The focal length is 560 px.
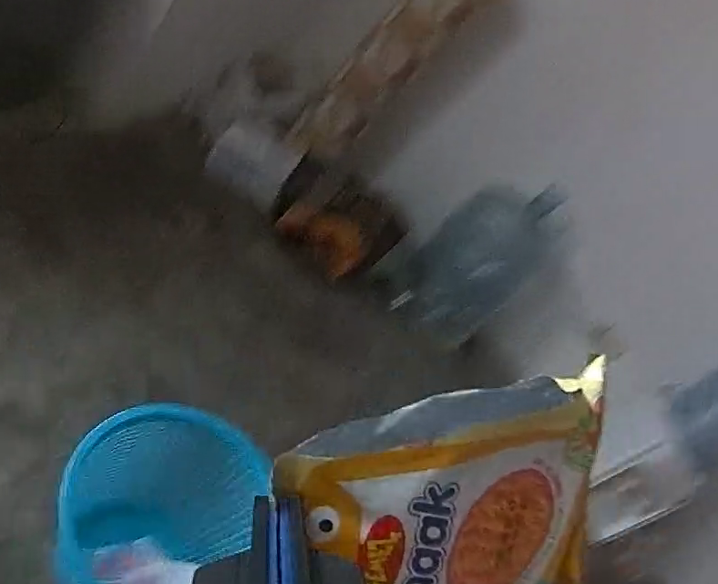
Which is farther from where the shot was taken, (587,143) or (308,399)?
(587,143)

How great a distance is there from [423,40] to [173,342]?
0.867 metres

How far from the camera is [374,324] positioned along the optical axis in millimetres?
1288

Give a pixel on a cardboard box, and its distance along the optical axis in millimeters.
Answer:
(331, 214), 1191 millimeters

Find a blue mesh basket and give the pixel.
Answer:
(168, 417)

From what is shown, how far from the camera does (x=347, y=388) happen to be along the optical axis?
1.089 m

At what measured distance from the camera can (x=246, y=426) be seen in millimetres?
865

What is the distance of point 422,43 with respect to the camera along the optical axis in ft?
3.962

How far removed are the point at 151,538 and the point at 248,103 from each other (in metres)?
1.023

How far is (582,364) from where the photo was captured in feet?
5.086

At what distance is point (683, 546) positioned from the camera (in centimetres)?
154.8

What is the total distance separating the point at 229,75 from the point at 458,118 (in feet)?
1.936

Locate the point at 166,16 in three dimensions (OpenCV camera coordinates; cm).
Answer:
(-35.7, -56.9, 99.5)

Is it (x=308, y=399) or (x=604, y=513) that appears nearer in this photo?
(x=308, y=399)

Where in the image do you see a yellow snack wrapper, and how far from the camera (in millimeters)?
(486, 533), 137 millimeters

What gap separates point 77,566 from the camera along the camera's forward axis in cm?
39.2

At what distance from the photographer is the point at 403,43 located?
1.219 metres

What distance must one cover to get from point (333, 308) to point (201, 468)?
0.646m

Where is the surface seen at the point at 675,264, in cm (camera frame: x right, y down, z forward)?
(85.8, -10.6, 135.4)
